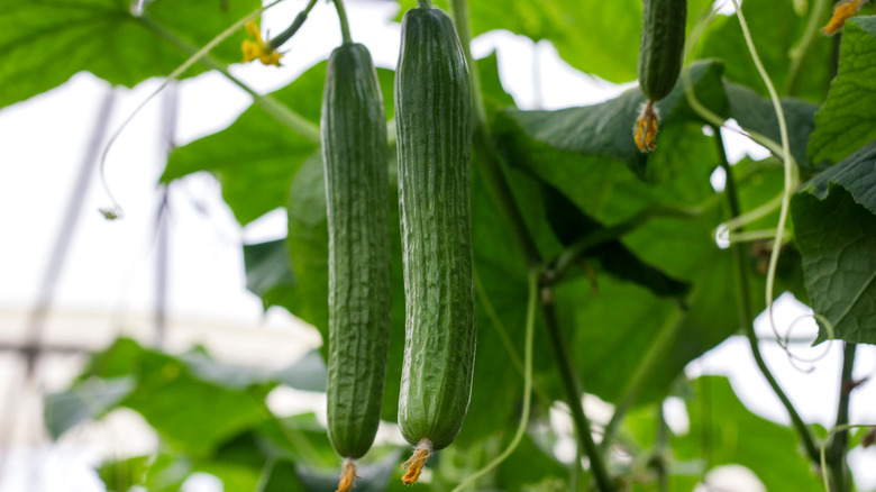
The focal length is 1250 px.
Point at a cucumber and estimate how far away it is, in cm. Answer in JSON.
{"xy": [432, 230], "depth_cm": 50.1}
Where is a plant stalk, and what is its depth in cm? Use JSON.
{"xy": [750, 316], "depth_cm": 65.6}
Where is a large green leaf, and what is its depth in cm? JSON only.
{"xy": [619, 120], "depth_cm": 58.6}
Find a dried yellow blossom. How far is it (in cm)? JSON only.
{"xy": [646, 127], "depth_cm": 50.8}
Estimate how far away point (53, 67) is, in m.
0.843
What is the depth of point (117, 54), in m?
0.873
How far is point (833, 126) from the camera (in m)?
0.580
